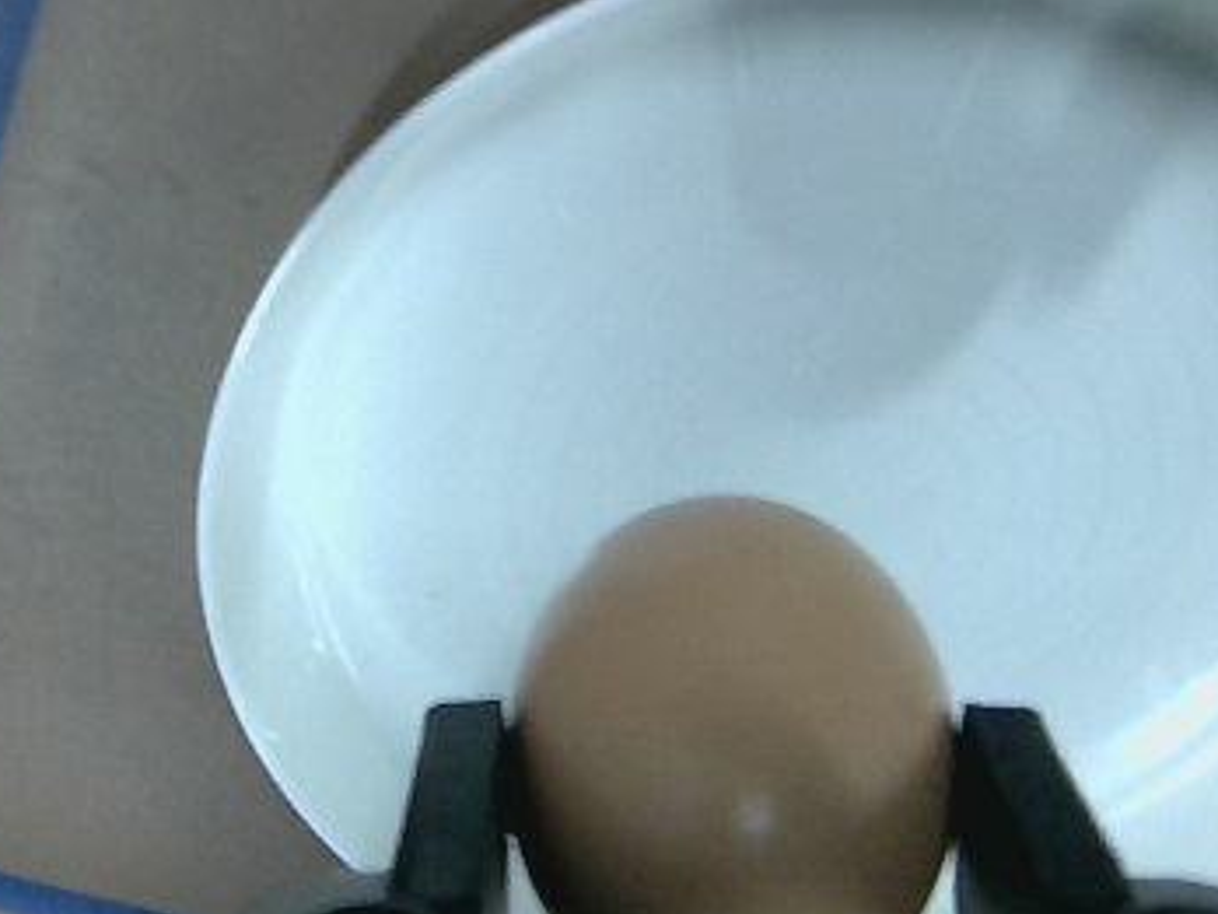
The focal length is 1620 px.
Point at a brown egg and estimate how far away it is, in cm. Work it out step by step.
Position in the image: (729, 695)
Endpoints: (519, 765), (950, 765)
Size in pixels = 950 - 519 = 431 px
Actual size ≈ 3.9 cm
Depth = focal length · actual size / size in pixels = 1620 · 3.9 / 431 = 14.7 cm
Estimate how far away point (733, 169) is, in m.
0.207
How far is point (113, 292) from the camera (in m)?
0.220
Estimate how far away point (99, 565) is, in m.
0.240
